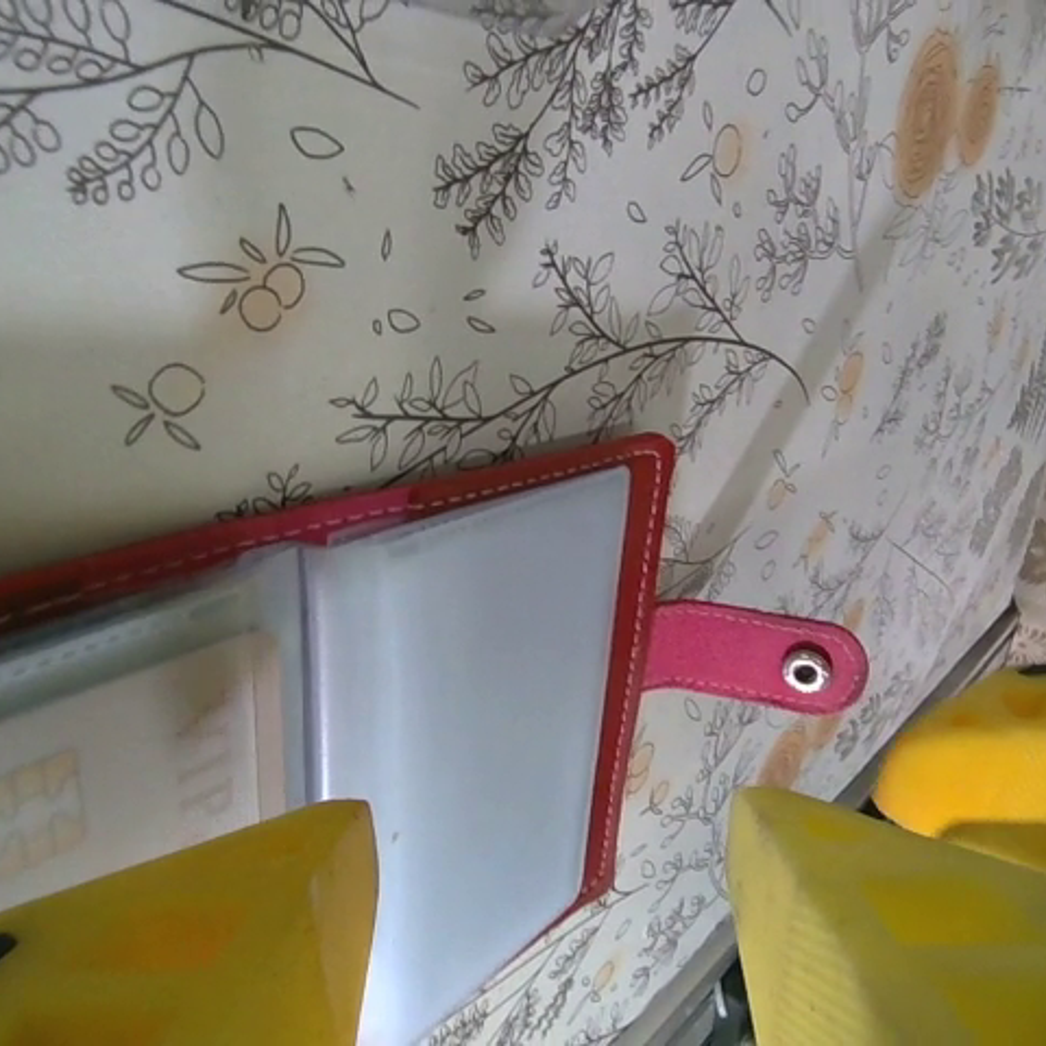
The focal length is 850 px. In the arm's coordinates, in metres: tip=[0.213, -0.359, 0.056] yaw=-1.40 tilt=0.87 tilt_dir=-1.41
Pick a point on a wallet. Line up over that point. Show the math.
Wallet: at (469, 633)
Spot straight below the gripper: (361, 715)
Gap right in the picture ≈ 0.020 m
Gap up in the picture ≈ 0.003 m
Picture right, in the arm's axes = (cos(yaw), sin(yaw)) = (cos(-1.40), sin(-1.40)) = (0.170, -0.985)
Picture up, in the arm's axes = (-sin(yaw), cos(yaw)) = (0.985, 0.170)
Move = gap right × picture right + gap up × picture up = 0.020 × (0.170, -0.985) + 0.003 × (0.985, 0.170) = (0.006, -0.019) m
Goal = tip + move = (0.213, -0.359) + (0.006, -0.019) = (0.219, -0.378) m
Distance to move = √(0.006² + (-0.019)²) = 0.01992 m
Lined up before moving (within 0.02 m)? 0.01992 < 0.02, so yes
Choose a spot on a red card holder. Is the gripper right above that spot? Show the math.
Red card holder: at (707, 648)
Spot straight below the gripper: (361, 715)
Gap right in the picture ≈ 0.086 m
Gap up in the picture ≈ -0.033 m, after correcting for the viewing angle (in raw pixels, the point is above the landing spot)
Picture right, in the arm's axes = (cos(yaw), sin(yaw)) = (cos(-1.40), sin(-1.40)) = (0.170, -0.985)
Picture up, in the arm's axes = (-sin(yaw), cos(yaw)) = (0.985, 0.170)
Move = gap right × picture right + gap up × picture up = 0.086 × (0.170, -0.985) + (-0.033) × (0.985, 0.170) = (-0.018, -0.090) m
Goal = tip + move = (0.213, -0.359) + (-0.018, -0.090) = (0.195, -0.449) m
Distance to move = √((-0.018)² + (-0.090)²) = 0.092 m
Lined up (within 0.02 m)? 0.092 ≥ 0.02, so no
